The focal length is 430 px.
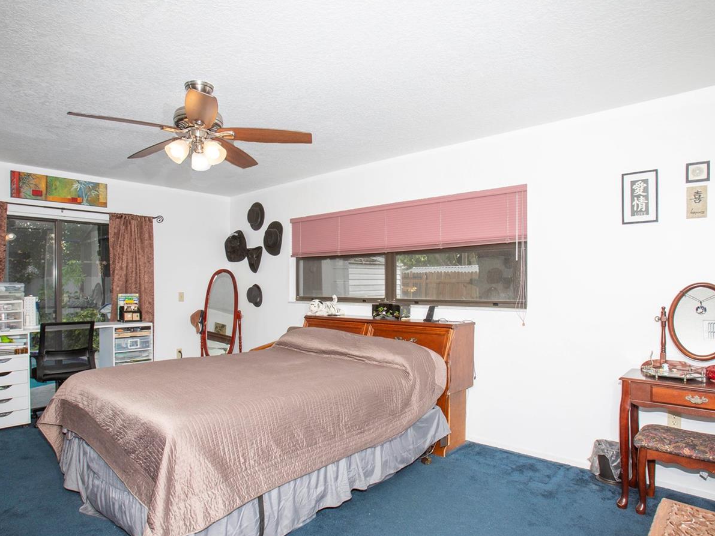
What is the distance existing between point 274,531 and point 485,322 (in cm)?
227

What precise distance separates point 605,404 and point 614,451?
0.30m

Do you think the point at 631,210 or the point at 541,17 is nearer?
the point at 541,17

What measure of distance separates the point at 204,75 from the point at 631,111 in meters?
2.76

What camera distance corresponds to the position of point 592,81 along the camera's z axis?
8.78 ft

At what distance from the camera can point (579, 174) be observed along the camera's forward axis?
3.18 metres

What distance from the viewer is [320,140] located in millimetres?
3687

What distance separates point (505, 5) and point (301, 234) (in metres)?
3.37

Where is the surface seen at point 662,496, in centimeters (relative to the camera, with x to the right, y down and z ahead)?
(189, 142, 268)

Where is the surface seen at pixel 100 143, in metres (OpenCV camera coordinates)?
(-2.19, -1.05, 3.67)

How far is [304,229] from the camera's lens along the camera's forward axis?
4958mm

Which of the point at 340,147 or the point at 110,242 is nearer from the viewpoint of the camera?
the point at 340,147

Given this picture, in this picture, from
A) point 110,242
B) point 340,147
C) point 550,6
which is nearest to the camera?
point 550,6

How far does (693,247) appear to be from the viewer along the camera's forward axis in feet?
9.04

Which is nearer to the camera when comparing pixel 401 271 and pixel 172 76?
pixel 172 76

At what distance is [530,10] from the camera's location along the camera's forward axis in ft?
6.58

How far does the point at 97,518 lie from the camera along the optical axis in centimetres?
232

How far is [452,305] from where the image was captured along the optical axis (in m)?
3.81

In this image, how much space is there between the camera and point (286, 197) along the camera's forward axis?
5.19 metres

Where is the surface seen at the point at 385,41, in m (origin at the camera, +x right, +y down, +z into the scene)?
(0.14, -1.13, 2.23)

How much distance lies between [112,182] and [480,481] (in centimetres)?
479

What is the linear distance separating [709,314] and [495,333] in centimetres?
135

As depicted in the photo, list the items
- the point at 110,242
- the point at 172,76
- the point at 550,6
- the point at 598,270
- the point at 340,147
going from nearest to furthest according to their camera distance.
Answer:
the point at 550,6, the point at 172,76, the point at 598,270, the point at 340,147, the point at 110,242
